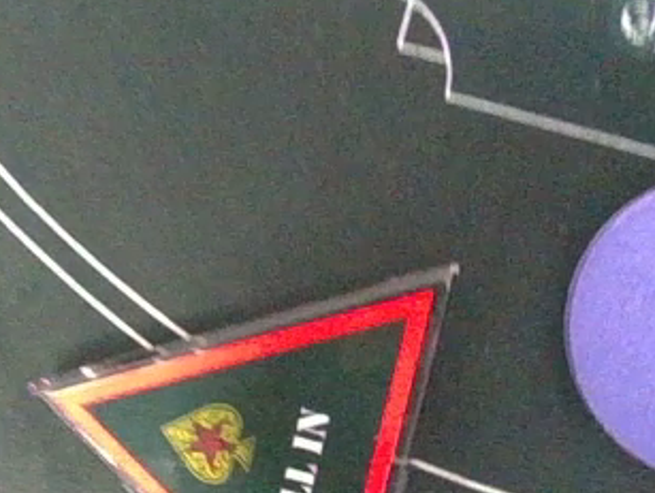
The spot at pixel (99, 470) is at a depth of 13.8 centimetres.
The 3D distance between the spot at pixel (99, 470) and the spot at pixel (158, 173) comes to 5.1 centimetres.
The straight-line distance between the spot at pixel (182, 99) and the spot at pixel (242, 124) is 1.1 centimetres.
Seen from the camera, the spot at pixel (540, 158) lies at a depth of 13.2 centimetres.
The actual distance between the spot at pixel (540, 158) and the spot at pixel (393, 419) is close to 4.7 centimetres.
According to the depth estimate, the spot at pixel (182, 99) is 13.7 centimetres from the camera.
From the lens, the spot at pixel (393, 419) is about 13.1 centimetres away.
